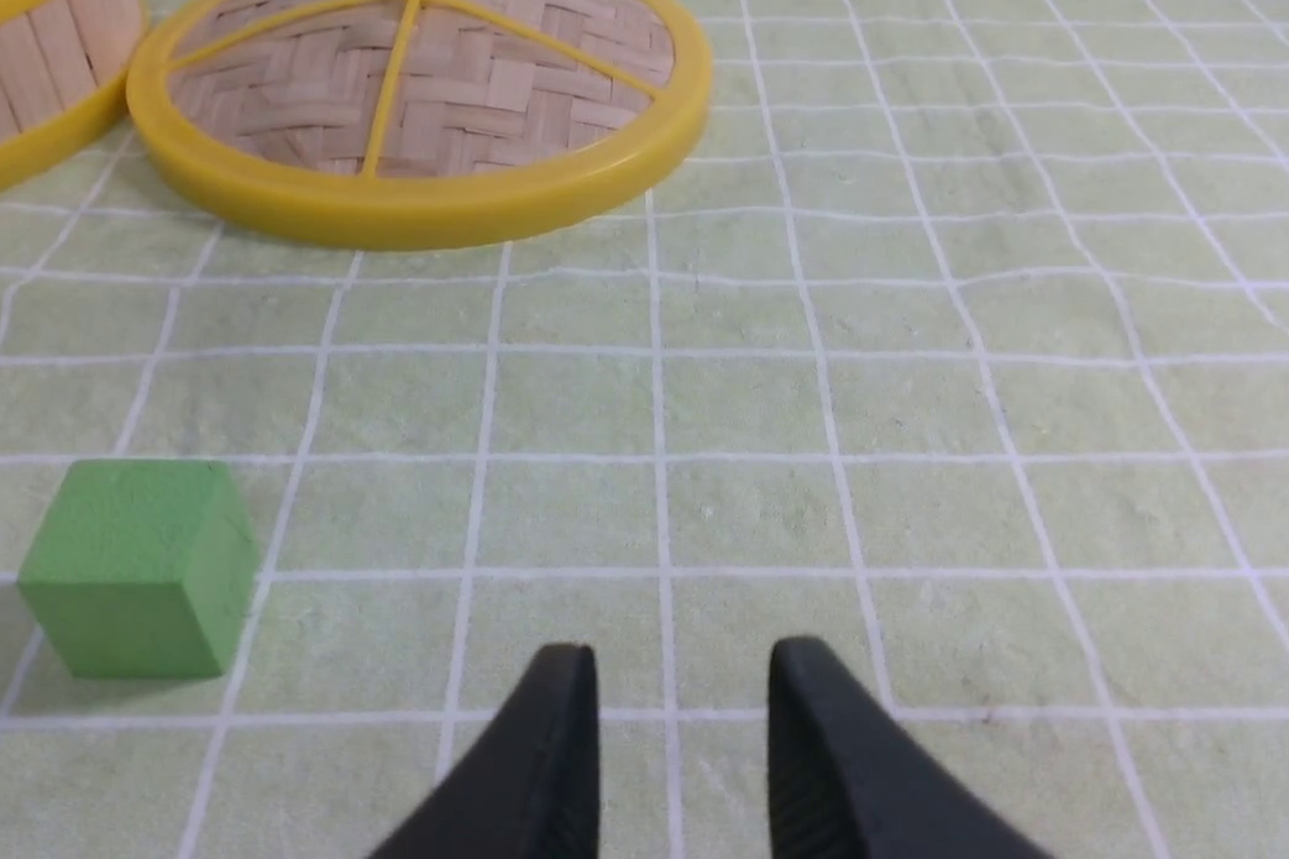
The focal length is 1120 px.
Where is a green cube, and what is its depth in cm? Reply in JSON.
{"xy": [136, 569], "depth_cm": 22.7}
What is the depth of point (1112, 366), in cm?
33.0
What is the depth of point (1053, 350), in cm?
33.5
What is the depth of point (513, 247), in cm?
37.0
